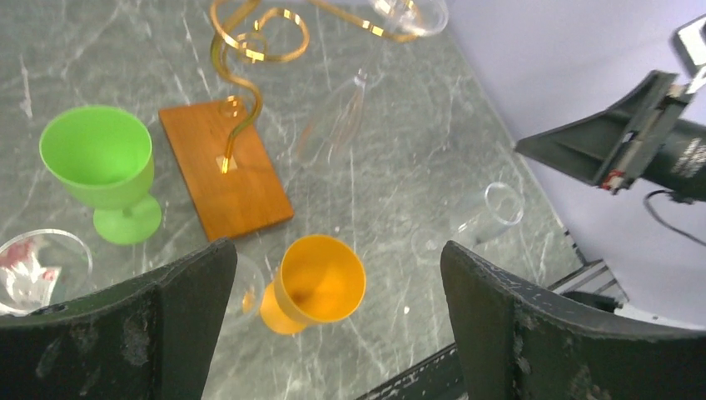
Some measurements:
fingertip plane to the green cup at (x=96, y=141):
18.0 centimeters
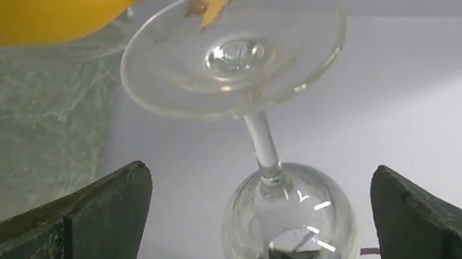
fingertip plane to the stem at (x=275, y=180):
1.5 centimeters
